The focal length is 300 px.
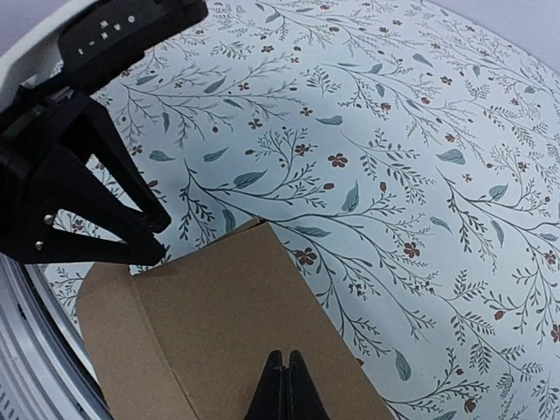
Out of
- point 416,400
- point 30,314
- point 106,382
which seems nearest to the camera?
point 106,382

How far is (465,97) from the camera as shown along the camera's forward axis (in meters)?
0.30

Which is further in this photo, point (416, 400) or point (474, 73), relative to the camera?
point (474, 73)

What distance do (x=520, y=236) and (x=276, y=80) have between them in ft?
1.03

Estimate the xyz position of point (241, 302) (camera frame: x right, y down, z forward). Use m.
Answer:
(-0.022, 0.053, 0.161)

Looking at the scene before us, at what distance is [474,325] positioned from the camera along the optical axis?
0.647ft

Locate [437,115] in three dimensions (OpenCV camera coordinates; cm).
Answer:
(17.3, -10.2, 29.0)

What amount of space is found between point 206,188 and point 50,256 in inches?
6.53

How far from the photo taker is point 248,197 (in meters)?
0.26

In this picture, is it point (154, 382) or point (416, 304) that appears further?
point (416, 304)

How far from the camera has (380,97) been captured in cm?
30.4

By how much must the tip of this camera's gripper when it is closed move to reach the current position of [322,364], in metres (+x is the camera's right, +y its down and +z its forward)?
(0.022, 0.035, 0.057)

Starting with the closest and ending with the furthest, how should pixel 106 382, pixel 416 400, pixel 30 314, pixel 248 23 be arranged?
pixel 106 382, pixel 416 400, pixel 30 314, pixel 248 23

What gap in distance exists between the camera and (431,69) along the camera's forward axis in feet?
1.06

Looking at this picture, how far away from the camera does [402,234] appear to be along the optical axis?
23.6 cm

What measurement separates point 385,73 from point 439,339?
29.4 cm

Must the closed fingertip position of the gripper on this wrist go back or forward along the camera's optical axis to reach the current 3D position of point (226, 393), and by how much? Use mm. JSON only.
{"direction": "forward", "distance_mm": 37}

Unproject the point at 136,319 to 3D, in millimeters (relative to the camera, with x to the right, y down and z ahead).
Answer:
(-81, 62, 145)

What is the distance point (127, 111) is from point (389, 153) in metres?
0.31

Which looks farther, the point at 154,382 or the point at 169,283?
the point at 169,283

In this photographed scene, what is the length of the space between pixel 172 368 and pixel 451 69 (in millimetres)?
435

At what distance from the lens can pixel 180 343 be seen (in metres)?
0.14

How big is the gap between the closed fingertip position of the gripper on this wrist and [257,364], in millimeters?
60

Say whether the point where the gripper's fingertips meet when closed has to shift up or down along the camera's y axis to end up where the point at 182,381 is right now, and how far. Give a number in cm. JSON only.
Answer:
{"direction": "down", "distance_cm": 3.7}

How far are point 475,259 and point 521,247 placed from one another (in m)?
0.06

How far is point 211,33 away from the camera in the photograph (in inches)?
15.21

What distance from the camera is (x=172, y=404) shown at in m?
0.12
